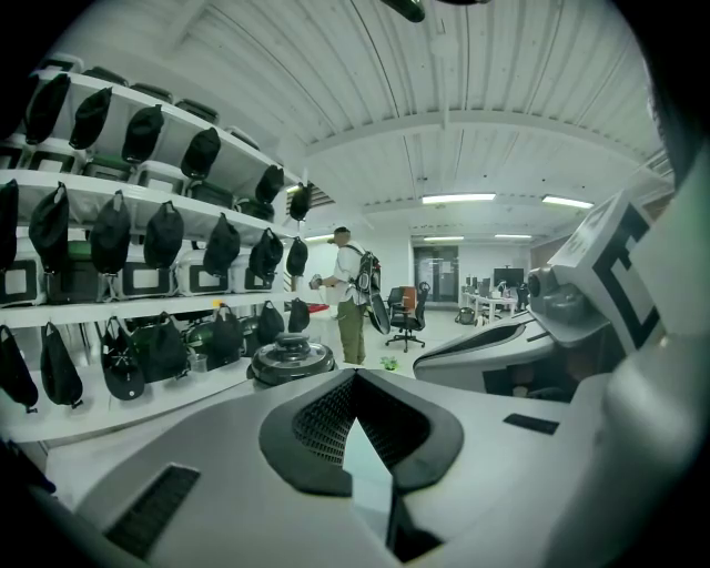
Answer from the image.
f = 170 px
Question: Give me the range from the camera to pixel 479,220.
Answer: 3.69 meters

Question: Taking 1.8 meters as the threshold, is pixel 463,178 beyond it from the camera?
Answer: yes

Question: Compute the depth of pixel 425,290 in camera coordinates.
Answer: 2.69 meters

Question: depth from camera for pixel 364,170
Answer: 2.36 meters

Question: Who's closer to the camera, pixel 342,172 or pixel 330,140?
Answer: pixel 330,140

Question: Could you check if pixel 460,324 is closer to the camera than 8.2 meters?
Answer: yes

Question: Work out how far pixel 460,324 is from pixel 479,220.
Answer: 2.81 meters

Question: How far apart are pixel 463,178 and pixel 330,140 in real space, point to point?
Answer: 2.23 meters

